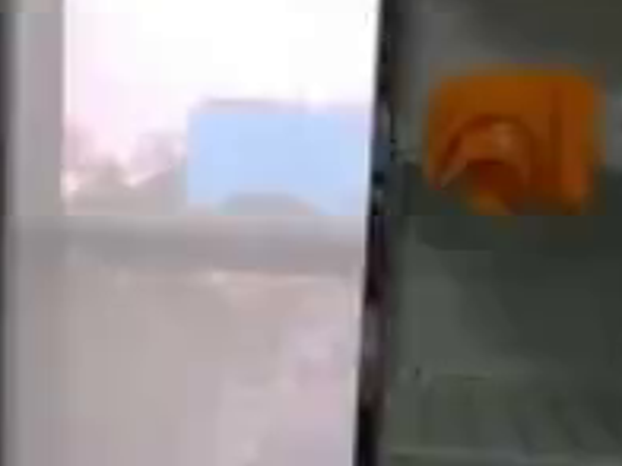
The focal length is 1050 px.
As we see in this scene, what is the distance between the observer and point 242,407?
1.814 metres

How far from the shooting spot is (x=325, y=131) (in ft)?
5.851

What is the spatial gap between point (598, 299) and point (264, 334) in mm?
565

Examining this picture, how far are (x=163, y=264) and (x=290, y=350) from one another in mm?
267

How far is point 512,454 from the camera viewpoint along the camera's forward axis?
1.189 meters

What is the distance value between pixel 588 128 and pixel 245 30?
78.1 cm

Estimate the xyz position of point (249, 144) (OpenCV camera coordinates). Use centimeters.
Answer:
(-10.8, -14.7, 179.9)

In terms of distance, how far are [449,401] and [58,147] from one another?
846 mm

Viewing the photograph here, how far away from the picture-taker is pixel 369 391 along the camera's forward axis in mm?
1085

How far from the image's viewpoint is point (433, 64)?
5.187 feet

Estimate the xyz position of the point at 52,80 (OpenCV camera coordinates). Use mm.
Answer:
(-453, -263, 1839)

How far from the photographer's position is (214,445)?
71.77 inches

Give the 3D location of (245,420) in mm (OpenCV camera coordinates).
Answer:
(-116, 329, 1814)

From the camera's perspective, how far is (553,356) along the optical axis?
155.1 centimetres

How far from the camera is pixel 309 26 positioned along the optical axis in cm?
178.2

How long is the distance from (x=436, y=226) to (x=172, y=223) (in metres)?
0.497

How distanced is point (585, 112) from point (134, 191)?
0.893 meters

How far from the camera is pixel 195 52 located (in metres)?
1.807
